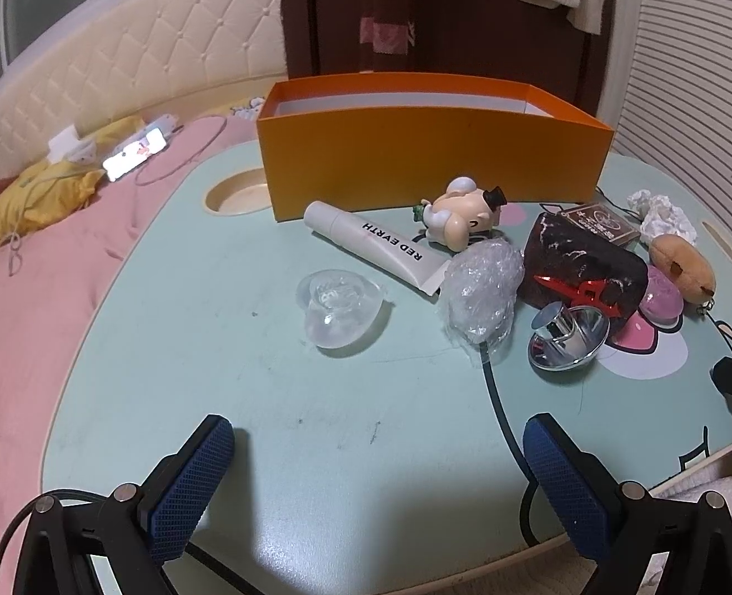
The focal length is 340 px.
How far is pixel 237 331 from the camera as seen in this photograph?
0.14m

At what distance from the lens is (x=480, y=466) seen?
0.323 feet

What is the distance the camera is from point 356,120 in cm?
16.1

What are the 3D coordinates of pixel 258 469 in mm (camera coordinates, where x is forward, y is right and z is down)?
(101, -37, 57)

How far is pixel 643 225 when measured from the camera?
0.609 feet

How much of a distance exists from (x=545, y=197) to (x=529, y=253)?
11.0 centimetres

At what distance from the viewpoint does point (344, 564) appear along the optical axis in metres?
0.08

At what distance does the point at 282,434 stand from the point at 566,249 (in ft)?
0.42

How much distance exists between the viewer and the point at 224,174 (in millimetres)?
266

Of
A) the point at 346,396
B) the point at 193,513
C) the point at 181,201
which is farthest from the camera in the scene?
the point at 181,201

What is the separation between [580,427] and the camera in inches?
4.08

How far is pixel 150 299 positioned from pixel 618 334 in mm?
246

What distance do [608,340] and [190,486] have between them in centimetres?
17.5

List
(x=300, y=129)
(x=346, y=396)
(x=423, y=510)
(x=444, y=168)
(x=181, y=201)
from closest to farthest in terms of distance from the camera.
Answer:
(x=423, y=510) → (x=346, y=396) → (x=300, y=129) → (x=444, y=168) → (x=181, y=201)

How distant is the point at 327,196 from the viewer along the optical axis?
0.641 feet

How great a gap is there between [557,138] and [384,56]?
56.6 cm

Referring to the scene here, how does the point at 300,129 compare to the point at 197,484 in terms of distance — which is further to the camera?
the point at 300,129

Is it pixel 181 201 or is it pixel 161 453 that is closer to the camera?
pixel 161 453

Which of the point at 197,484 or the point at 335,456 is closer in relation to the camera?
the point at 197,484

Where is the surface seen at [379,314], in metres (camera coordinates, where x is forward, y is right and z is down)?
(0.148, 0.006, 0.007)

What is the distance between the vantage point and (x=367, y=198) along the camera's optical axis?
0.653ft

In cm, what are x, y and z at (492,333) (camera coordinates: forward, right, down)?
(12.6, 4.9, 1.4)

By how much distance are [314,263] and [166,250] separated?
0.11 m
